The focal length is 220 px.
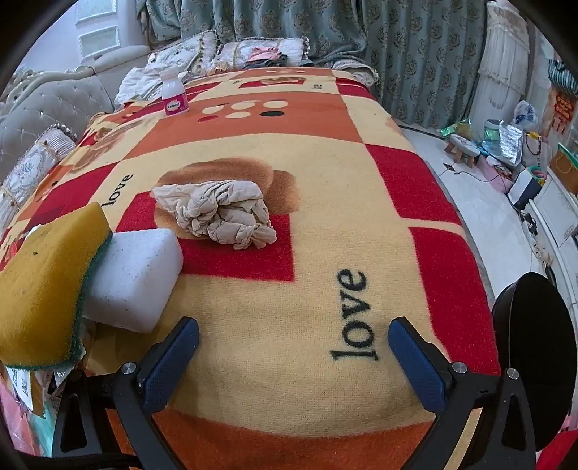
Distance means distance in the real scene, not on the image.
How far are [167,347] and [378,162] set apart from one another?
22.7 cm

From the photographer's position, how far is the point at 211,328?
108 millimetres

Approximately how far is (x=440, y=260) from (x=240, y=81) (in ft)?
2.250

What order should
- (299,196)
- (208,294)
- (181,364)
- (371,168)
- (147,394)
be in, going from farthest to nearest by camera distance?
(371,168) > (299,196) > (208,294) > (181,364) > (147,394)

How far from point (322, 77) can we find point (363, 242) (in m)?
0.648

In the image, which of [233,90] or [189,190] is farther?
[233,90]

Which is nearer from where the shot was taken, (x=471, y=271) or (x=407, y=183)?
(x=471, y=271)

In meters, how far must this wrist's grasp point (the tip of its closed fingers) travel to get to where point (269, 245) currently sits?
0.047

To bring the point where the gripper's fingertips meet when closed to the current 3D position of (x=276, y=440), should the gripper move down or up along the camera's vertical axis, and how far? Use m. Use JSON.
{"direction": "down", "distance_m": 0.046}

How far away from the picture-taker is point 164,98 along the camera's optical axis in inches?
11.72

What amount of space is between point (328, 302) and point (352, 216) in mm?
68

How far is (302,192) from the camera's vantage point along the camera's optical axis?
0.551 feet

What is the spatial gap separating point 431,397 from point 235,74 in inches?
37.80

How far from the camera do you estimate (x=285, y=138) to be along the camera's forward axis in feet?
0.740

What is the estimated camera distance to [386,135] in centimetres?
24.2

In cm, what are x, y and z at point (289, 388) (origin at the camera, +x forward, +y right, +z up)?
(9.1, -0.1, -6.1)

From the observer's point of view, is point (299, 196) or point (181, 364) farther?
point (299, 196)

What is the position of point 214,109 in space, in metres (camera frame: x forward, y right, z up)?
(0.315, -0.136, 0.261)

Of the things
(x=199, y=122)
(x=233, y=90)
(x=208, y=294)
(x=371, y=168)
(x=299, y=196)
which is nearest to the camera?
(x=208, y=294)

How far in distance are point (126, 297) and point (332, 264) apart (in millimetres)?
112

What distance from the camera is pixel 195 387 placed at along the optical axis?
8.9cm

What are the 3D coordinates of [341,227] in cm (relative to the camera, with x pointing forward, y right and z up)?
(14.6, 3.4, 2.0)

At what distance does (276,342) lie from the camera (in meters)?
0.104

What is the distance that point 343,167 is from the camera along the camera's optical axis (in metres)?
0.189

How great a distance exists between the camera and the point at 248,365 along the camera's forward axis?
0.097 meters

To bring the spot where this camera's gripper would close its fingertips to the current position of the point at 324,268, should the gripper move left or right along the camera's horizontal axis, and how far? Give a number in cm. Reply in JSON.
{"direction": "right", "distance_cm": 1.9}

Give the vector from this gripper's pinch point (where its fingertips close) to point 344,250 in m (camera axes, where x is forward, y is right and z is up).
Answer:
(0.007, 0.032, 0.041)
